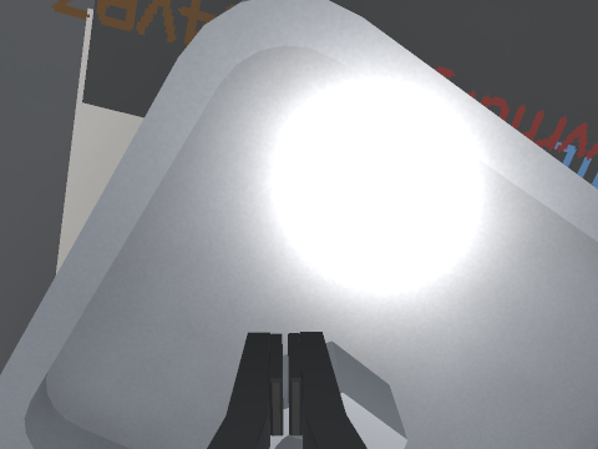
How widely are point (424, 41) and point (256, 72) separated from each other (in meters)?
0.031

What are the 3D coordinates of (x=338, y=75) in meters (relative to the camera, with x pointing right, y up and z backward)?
(0.007, 0.027, -0.099)

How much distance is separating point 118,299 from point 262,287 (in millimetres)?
30

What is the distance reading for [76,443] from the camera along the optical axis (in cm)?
12.2

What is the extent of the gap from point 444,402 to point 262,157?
0.240ft

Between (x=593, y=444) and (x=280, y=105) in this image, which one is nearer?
(x=280, y=105)

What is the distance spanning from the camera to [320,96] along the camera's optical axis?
0.328ft

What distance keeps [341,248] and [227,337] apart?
1.25 inches

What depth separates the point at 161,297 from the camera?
0.375ft

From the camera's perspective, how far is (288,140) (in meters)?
0.103

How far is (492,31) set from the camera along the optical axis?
10.1 cm

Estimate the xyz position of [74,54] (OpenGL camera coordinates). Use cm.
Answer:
(-4.0, 3.0, -9.7)

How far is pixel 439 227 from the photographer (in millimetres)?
112

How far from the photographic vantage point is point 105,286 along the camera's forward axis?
0.369 feet

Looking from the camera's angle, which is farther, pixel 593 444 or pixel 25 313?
pixel 593 444

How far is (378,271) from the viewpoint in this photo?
4.54 inches
